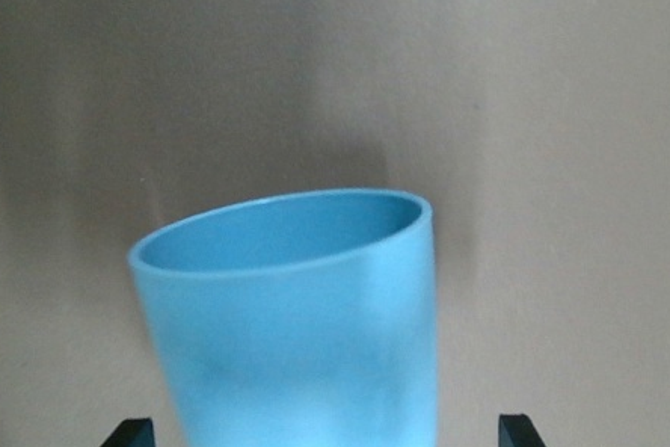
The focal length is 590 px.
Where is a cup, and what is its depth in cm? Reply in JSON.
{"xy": [288, 305], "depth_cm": 13.0}
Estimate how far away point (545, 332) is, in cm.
20.7
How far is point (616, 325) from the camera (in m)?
0.21
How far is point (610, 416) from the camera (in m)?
0.22
